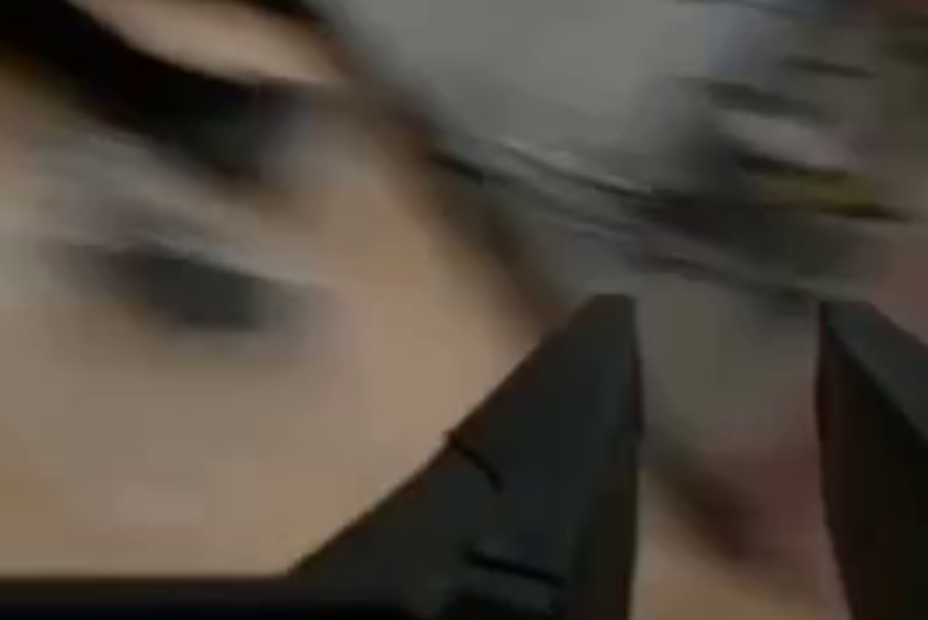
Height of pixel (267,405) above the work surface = 0 millimetres.
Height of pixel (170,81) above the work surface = 29 millimetres.
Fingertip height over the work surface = 282 millimetres.
